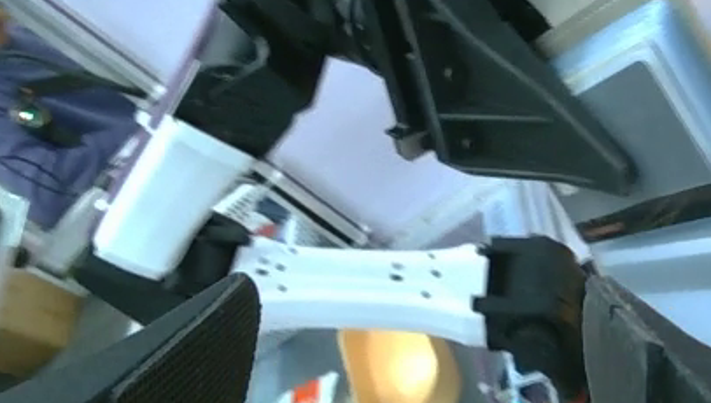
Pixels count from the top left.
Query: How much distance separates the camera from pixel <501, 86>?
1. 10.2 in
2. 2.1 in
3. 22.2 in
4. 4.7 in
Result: 1
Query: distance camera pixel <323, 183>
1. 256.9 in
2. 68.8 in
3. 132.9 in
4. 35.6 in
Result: 4
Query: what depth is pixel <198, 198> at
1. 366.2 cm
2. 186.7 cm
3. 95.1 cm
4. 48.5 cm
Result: 4
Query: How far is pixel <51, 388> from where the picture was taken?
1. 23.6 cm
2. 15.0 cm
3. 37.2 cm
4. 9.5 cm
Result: 4
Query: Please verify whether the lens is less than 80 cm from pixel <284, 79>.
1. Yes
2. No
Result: 1
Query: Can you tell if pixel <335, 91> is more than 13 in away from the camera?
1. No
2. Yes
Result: 2
